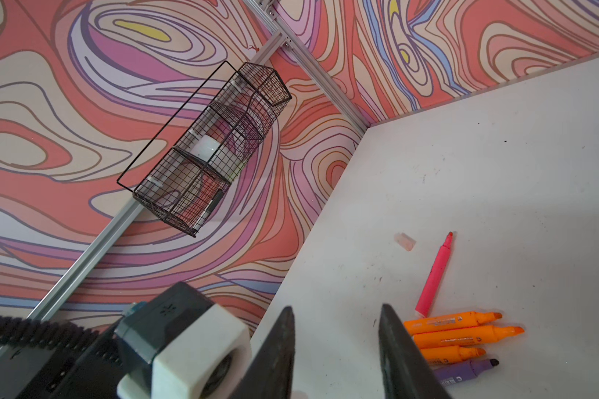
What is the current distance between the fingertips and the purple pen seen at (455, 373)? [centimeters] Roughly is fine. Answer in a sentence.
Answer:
Right now, the purple pen seen at (455, 373) is 26 cm from the gripper tips.
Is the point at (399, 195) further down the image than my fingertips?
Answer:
No.
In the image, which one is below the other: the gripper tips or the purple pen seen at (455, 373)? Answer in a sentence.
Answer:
In the image, the purple pen seen at (455, 373) is below the gripper tips.
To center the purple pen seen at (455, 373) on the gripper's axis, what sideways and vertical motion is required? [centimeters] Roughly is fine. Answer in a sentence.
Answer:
To line the gripper up with the purple pen seen at (455, 373) in its own frame, it should move 13 cm to the right and 20 cm down.
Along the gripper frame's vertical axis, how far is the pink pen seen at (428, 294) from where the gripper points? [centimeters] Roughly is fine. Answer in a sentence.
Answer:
The up/down offset of the pink pen seen at (428, 294) from the tool axis, in the tool frame, is 20 cm down.
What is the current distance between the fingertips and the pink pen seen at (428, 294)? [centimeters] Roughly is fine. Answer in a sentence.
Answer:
Right now, the pink pen seen at (428, 294) is 29 cm from the gripper tips.
